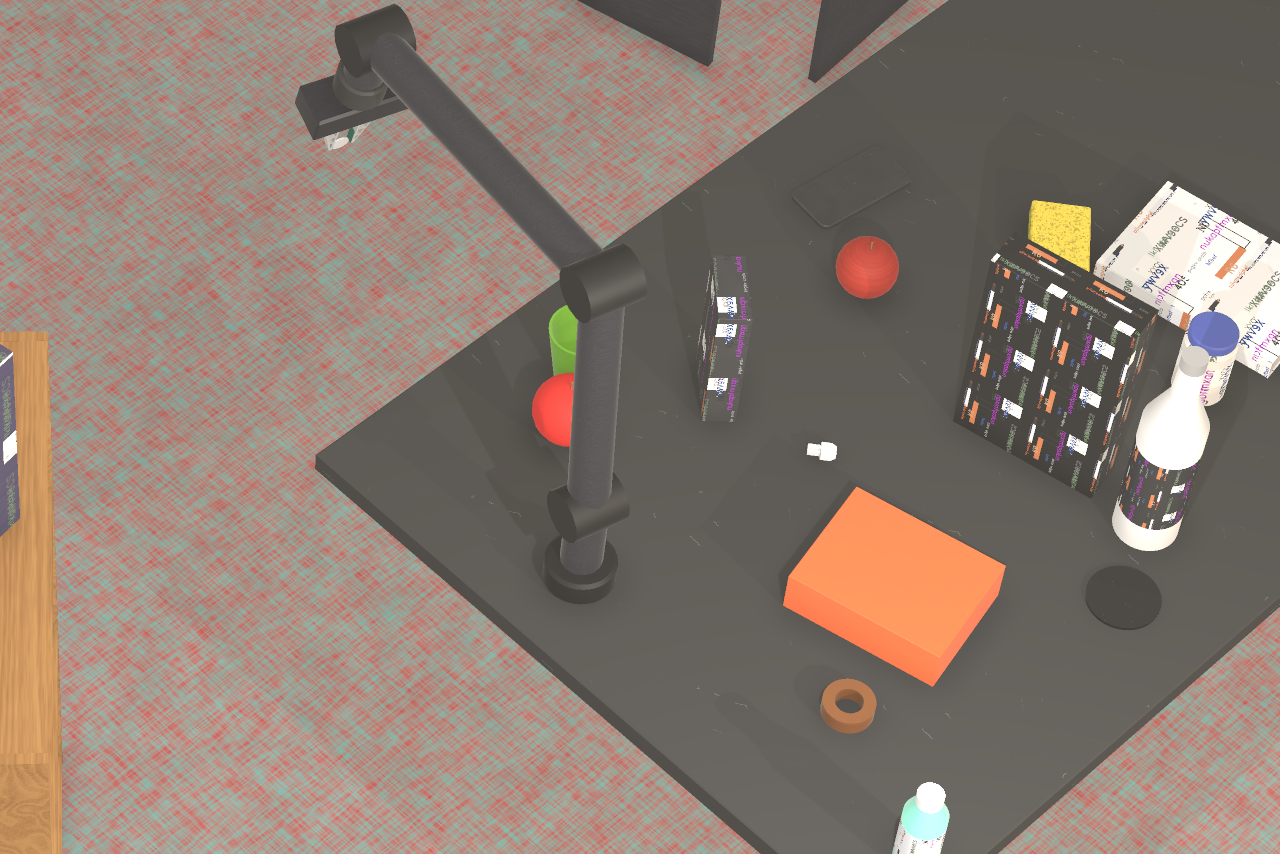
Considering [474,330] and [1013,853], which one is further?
[474,330]

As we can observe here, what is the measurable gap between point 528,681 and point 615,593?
3.411 feet

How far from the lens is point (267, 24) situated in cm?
640.6

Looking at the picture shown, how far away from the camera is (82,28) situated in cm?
636.7

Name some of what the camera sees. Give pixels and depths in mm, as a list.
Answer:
- box (1054, 364): 4704 mm
- jar (1219, 347): 4837 mm

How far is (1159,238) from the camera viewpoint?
504.0cm

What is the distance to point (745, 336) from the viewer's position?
15.500 ft

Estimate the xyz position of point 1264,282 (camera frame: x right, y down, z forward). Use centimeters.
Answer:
(73.8, -17.1, 501.1)

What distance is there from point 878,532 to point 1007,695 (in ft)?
0.756

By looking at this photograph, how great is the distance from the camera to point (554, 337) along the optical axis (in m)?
4.827

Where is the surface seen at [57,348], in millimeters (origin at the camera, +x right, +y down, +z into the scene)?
(-821, -111, 5984)

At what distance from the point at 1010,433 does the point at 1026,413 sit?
4.8cm

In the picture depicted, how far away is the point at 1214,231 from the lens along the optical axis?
5.054 metres

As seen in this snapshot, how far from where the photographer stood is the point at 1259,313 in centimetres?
498.1

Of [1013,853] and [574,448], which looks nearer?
[574,448]

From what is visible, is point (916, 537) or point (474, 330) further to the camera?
point (474, 330)

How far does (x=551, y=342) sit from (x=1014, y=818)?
2.501 feet

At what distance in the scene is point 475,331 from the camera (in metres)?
6.070
